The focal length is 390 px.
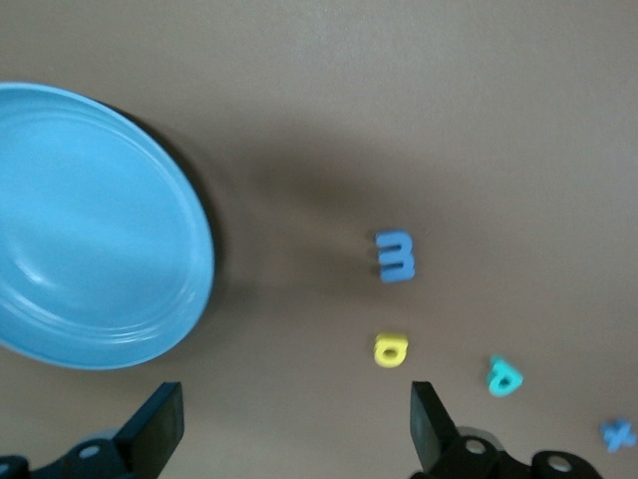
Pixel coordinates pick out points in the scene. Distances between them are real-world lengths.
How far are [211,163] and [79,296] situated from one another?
0.482ft

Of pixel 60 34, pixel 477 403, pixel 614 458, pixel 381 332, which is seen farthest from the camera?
pixel 614 458

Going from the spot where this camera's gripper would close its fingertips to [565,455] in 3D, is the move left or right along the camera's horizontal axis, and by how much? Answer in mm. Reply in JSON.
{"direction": "right", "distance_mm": 72}

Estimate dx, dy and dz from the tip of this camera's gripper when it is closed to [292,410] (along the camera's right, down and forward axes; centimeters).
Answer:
(-1.5, 8.2, 16.9)

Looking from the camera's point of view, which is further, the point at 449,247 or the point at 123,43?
the point at 449,247

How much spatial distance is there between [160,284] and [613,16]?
33.0 cm

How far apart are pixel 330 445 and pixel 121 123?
1.013 feet

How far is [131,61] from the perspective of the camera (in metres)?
0.230

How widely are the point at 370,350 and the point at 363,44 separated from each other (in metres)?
0.219

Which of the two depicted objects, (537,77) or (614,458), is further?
(614,458)

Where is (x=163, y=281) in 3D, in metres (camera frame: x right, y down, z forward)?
(-0.115, 0.028, 0.279)

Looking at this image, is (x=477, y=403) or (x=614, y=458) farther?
(x=614, y=458)

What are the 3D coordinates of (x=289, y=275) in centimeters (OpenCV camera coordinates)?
(-2.4, 2.3, 28.4)

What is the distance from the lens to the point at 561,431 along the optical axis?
34.0 centimetres

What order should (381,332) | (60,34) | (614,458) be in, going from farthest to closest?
(614,458), (381,332), (60,34)

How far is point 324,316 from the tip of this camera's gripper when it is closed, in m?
0.133

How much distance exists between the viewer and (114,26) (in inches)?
8.79

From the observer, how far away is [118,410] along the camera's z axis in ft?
1.103

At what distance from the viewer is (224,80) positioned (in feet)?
0.767

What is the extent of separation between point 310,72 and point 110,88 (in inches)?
4.88

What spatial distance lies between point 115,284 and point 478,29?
0.965 ft

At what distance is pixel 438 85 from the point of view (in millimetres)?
234

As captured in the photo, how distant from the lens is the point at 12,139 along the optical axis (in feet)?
0.793

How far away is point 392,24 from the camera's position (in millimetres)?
221

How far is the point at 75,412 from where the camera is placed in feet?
1.106

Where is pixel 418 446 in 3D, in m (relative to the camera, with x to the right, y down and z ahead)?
(0.035, 0.073, 0.138)

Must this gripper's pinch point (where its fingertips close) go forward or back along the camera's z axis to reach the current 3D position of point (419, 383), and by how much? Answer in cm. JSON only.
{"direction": "back", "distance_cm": 2.0}
